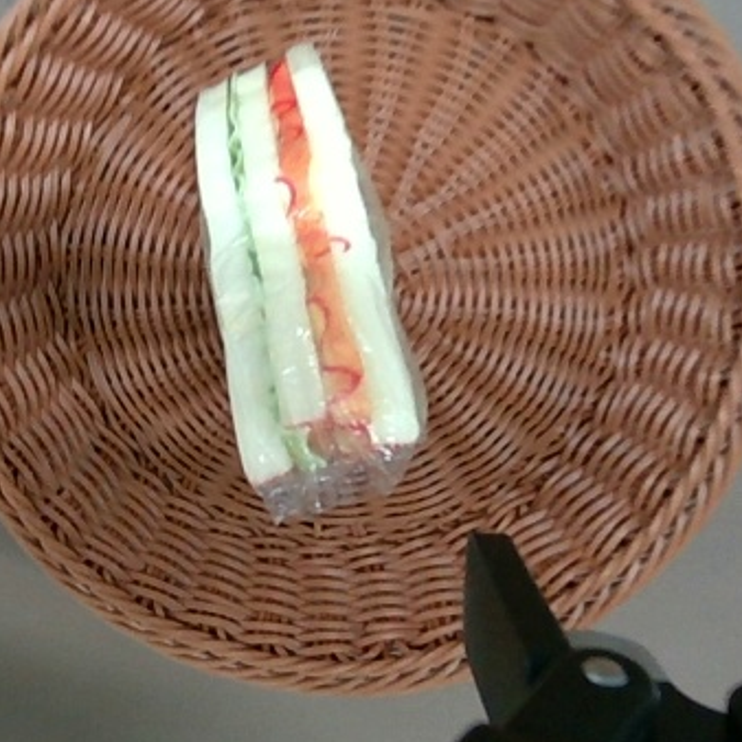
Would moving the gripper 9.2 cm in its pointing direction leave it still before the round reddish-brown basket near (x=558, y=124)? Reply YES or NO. YES
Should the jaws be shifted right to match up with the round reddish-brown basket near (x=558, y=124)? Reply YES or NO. YES
